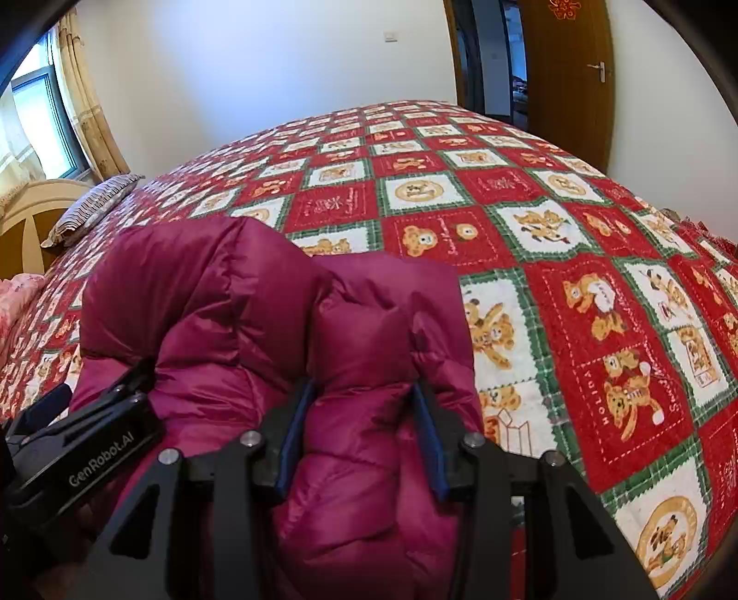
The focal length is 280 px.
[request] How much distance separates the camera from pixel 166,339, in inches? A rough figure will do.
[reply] 4 in
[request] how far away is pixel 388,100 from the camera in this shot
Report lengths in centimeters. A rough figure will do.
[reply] 159 cm
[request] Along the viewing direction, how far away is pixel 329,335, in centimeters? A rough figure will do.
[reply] 11 cm
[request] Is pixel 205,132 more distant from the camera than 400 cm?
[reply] no
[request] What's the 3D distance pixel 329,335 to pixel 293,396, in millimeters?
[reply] 27 mm
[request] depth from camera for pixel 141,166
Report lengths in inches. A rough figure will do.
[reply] 56 in
